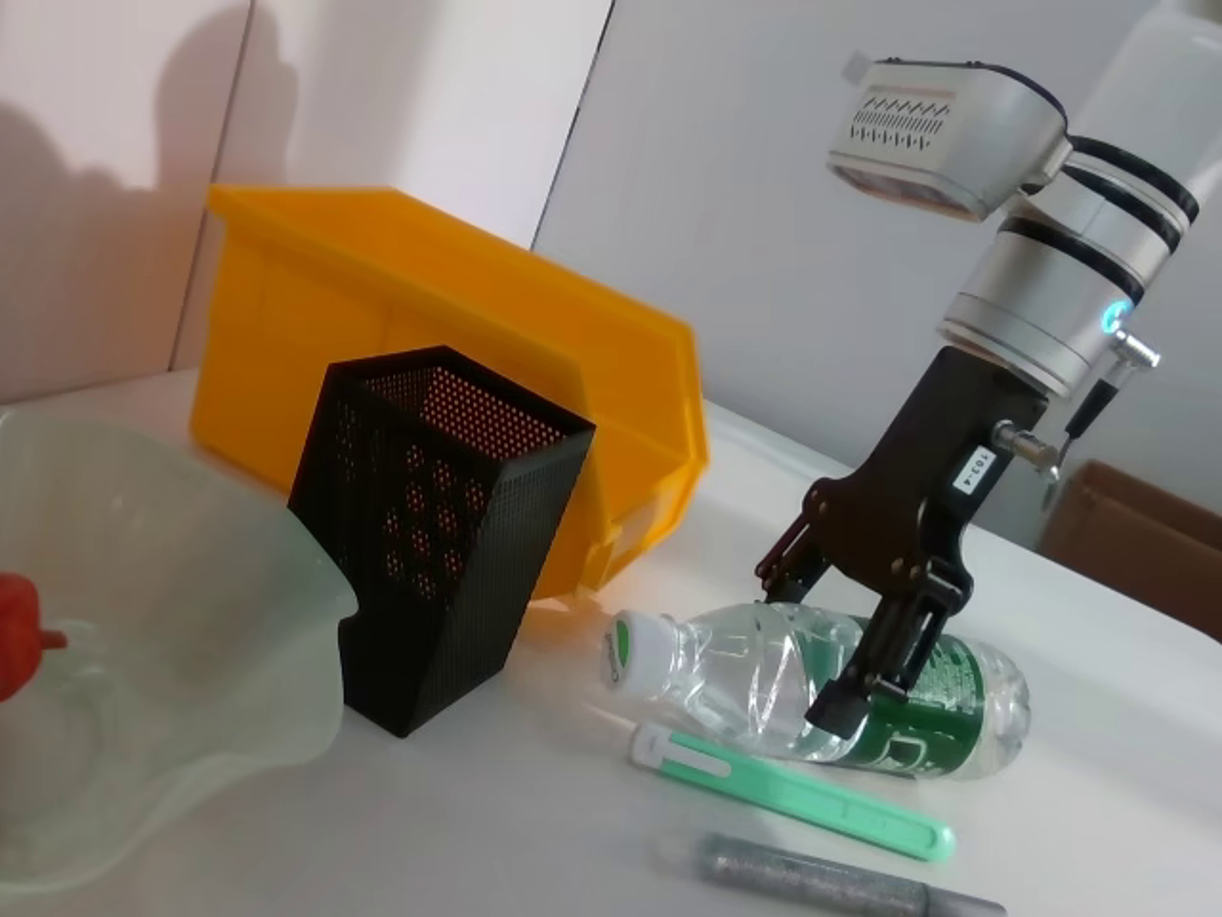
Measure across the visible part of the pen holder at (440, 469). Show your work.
Physical size ≈ 9.5 cm
Opposite edges: (292, 490), (534, 585)
Size in pixels = √((534 - 292)² + (585 - 490)²) = 260 px
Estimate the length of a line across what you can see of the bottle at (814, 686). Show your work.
Physical size ≈ 5.8 cm
Opposite edges: (805, 759), (824, 612)
Size in pixels = √((824 - 805)² + (759 - 612)²) = 148 px
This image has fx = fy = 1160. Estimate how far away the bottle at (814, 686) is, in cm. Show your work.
Distance from the camera = focal length · physical size / size in pixels = 1160 · 5.8 / 148 = 45.5 cm
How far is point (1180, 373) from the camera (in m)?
2.654
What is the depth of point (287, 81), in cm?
58.0
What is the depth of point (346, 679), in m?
0.397
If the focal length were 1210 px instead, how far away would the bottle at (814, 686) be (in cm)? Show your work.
Distance from the camera = focal length · physical size / size in pixels = 1210 · 5.8 / 148 = 47.4 cm
